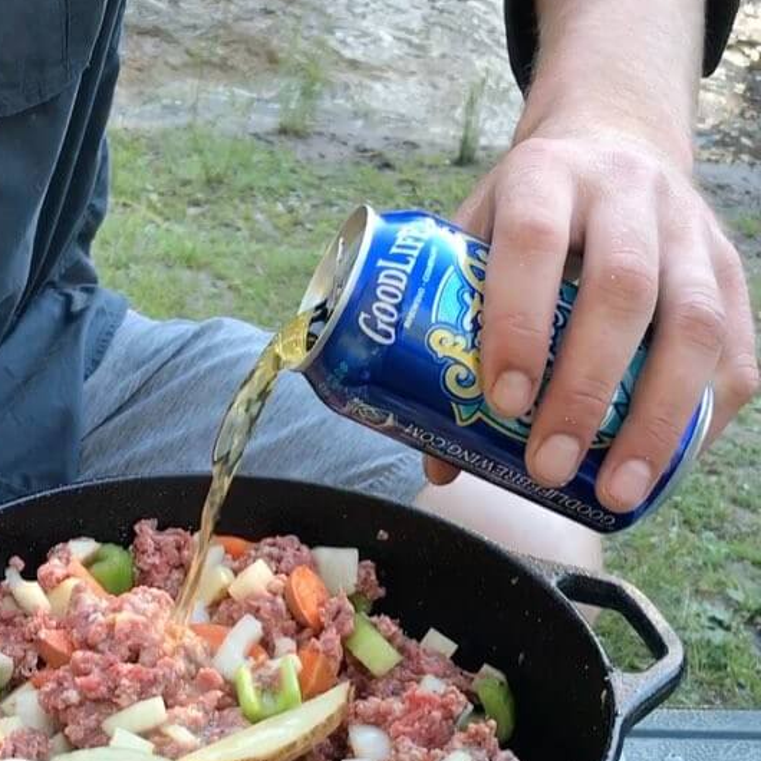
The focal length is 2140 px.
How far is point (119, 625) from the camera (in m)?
0.797
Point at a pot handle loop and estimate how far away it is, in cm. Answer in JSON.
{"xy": [642, 623], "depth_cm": 77.1}
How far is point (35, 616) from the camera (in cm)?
81.1
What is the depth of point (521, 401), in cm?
70.3
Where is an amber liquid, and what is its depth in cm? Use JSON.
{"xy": [239, 440], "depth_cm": 79.0}
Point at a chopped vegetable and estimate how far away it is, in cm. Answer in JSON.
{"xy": [272, 738], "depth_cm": 76.5}
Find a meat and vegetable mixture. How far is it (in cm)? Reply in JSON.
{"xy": [201, 738], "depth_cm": 77.6}
